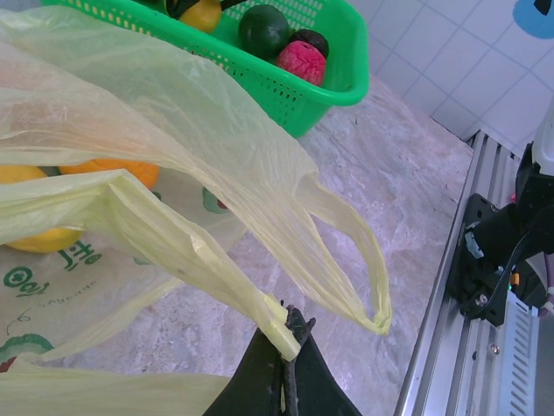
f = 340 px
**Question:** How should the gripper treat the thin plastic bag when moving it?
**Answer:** Keep a firm hold on the gathered plastic and pull slowly so it doesn't tear or spill what's inside.

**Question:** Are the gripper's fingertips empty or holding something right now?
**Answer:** They're pinched on part of the pale yellow plastic bag.

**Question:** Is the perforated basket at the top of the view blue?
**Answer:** No, the perforated basket is green.

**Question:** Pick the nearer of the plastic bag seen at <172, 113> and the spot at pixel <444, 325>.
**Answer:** The plastic bag seen at <172, 113>.

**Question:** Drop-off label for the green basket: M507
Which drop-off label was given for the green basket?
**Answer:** Label M507

